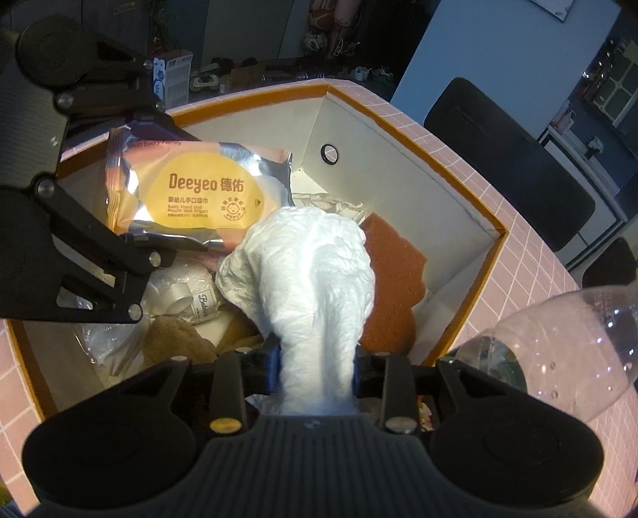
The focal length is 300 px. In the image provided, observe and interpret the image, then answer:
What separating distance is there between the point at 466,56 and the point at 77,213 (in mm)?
1888

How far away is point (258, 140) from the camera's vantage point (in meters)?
0.232

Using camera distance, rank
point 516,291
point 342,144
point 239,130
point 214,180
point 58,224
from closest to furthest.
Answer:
point 58,224, point 214,180, point 239,130, point 342,144, point 516,291

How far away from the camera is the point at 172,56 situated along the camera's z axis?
111.7cm

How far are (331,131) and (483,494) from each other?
28.8 centimetres

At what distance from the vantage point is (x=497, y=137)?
1.510 ft

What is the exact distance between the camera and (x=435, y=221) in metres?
0.238

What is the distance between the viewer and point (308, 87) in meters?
0.221

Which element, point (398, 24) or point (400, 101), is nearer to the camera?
point (400, 101)

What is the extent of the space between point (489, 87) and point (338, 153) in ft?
5.304

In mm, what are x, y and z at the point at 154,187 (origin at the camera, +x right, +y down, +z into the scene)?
(-68, -35, 112)

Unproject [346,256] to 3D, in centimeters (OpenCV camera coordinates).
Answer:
(1.7, -0.6, 15.1)

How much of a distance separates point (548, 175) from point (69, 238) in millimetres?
668

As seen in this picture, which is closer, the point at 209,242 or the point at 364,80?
the point at 209,242

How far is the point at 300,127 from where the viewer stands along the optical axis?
257 mm

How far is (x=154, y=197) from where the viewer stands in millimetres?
113

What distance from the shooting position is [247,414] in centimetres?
6.6

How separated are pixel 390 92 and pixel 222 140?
115.78 inches

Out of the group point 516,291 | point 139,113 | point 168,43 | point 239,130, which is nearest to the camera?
point 139,113

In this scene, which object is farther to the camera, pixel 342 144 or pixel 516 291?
pixel 516 291

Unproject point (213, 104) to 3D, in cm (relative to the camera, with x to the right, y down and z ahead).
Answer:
(-6.7, -11.1, 17.3)

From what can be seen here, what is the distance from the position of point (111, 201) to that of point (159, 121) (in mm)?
41

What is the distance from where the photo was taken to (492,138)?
1.528 feet
